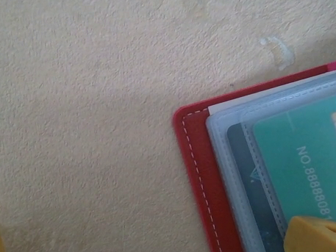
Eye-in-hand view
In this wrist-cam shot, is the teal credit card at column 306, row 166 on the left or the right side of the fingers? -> Right
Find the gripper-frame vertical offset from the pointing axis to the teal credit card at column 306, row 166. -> 2.0 centimeters up
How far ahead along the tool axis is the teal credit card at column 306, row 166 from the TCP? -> 0.8 centimeters
